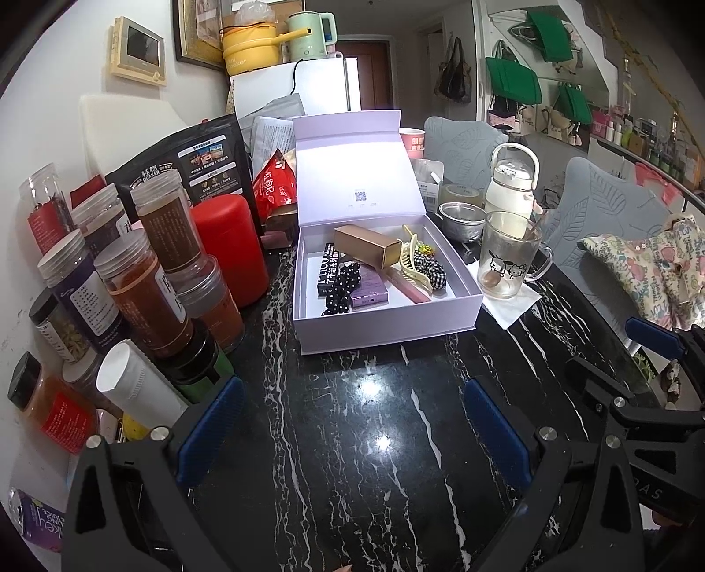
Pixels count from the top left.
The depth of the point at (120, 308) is 17.3 cm.
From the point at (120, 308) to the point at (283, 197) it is 34.7 cm.
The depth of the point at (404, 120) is 297.7 cm.
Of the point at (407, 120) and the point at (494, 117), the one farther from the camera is the point at (407, 120).
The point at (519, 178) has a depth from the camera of 37.2 cm.
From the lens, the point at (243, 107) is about 79.8 cm away.
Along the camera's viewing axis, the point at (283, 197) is 45.2 cm out.
